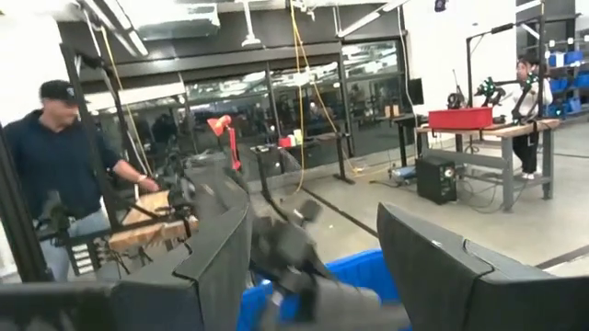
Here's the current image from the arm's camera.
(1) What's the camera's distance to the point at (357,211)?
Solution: 3.75 meters
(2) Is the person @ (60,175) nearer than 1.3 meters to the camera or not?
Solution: no
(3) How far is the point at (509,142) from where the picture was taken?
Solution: 2.95 meters
